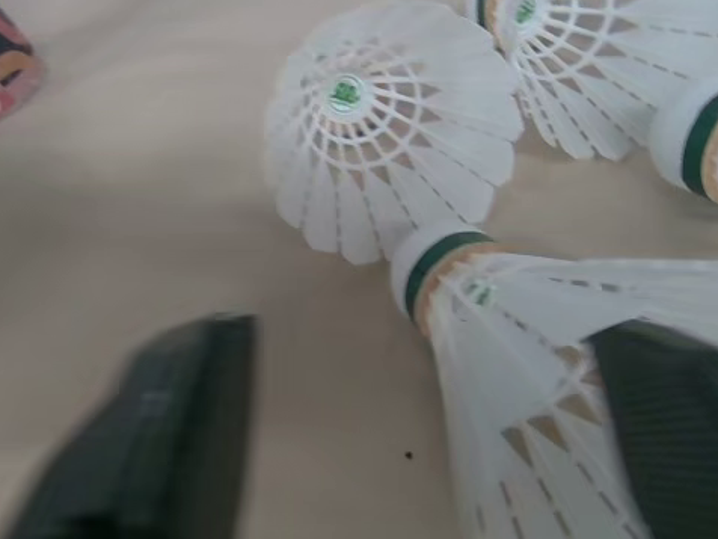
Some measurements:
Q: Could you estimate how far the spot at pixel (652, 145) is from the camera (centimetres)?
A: 13.8
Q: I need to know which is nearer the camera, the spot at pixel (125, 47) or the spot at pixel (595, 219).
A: spot at pixel (595, 219)
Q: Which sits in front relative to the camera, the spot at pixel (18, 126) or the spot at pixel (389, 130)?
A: spot at pixel (389, 130)
